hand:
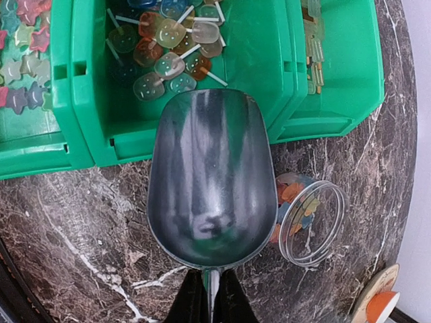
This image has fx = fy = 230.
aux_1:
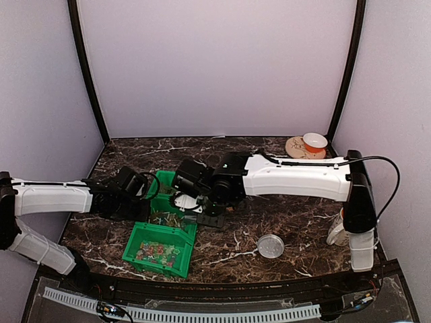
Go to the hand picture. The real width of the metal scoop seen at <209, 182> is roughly 5.6 cm.
